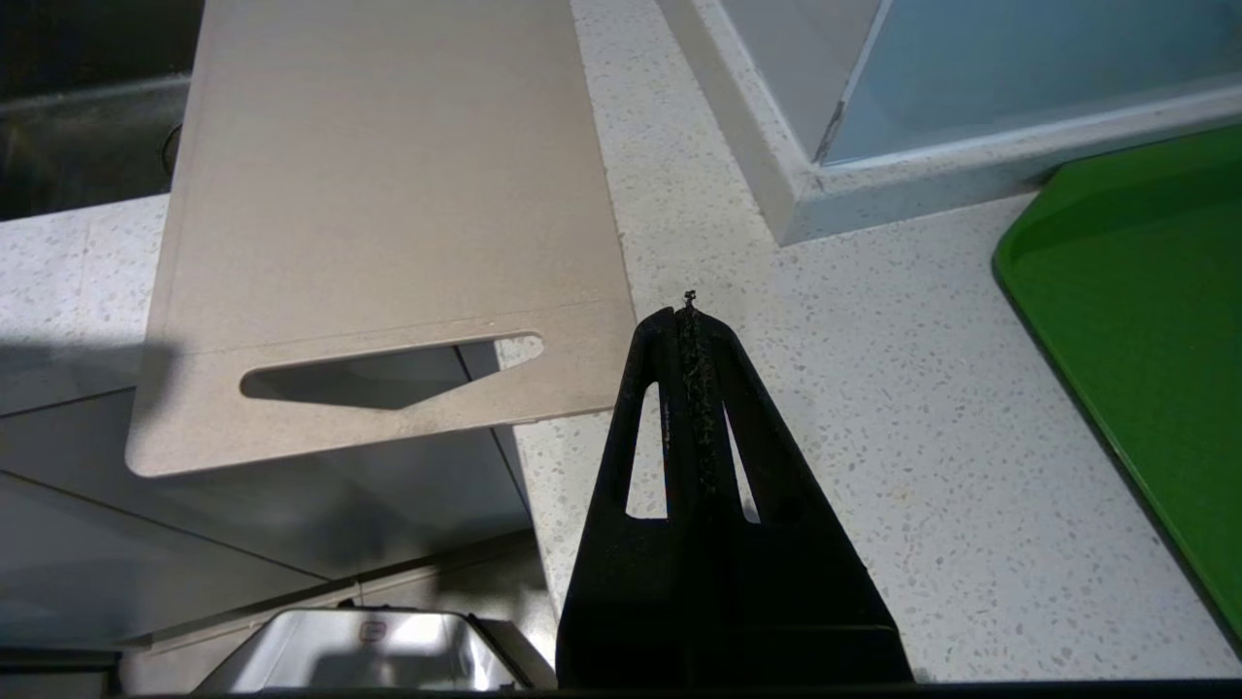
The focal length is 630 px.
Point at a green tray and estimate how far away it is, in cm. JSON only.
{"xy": [1134, 320], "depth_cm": 34.6}
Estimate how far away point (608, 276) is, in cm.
34.0
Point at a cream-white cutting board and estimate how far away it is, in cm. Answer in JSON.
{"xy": [389, 194], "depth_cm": 35.4}
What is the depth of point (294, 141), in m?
0.367
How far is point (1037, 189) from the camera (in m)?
0.384
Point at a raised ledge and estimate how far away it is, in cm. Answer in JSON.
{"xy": [768, 165], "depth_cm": 34.7}
